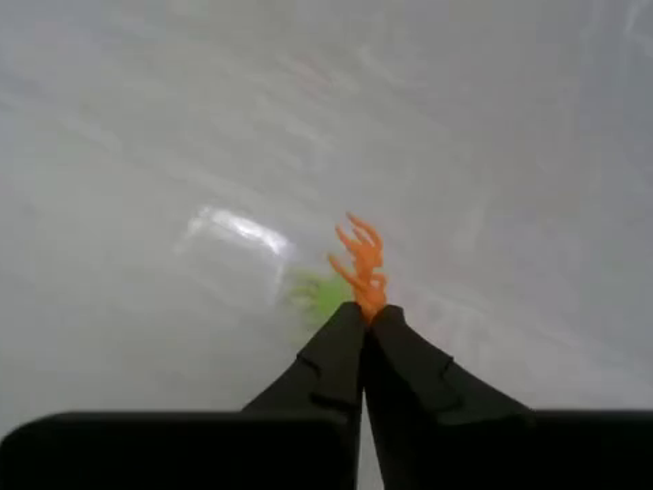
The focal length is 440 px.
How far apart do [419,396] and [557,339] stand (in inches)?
4.52

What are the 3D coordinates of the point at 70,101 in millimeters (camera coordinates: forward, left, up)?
(145, 85, 48)

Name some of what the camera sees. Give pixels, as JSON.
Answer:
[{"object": "orange trinket", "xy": [362, 267]}]

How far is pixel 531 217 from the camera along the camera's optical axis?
0.537 feet

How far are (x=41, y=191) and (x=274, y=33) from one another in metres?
0.097

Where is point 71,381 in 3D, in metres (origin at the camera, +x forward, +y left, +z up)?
(0.128, 0.075, -0.040)

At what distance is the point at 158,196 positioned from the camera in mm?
144

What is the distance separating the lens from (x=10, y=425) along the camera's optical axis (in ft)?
0.407

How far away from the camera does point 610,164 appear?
0.173m

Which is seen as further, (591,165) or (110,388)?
(591,165)

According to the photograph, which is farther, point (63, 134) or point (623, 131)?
point (623, 131)

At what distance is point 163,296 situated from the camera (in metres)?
0.137

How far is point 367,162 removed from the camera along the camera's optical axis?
159 millimetres

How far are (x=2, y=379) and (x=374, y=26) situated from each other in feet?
0.568

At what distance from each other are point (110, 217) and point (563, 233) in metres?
0.159

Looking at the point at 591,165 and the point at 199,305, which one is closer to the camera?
the point at 199,305

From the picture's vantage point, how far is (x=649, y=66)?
0.187 metres

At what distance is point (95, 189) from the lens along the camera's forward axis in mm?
141
